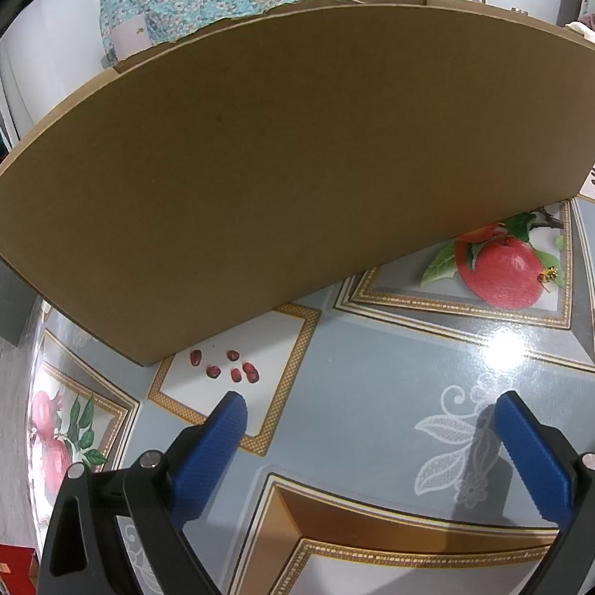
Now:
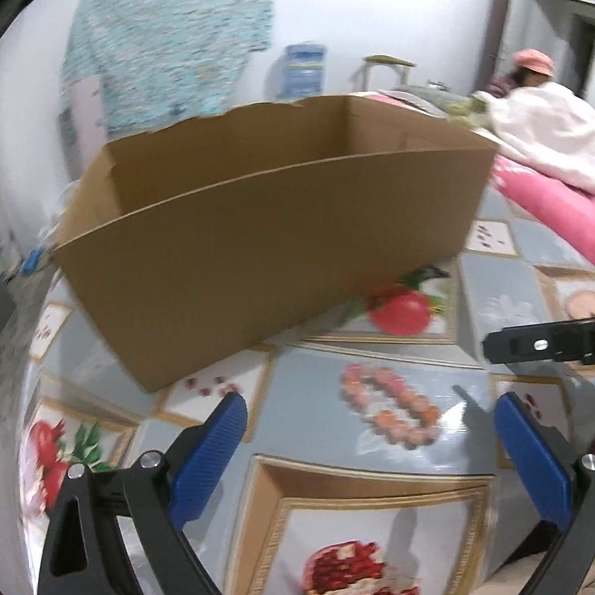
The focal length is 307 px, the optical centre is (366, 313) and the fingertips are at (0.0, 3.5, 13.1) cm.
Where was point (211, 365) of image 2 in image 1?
[225, 331]
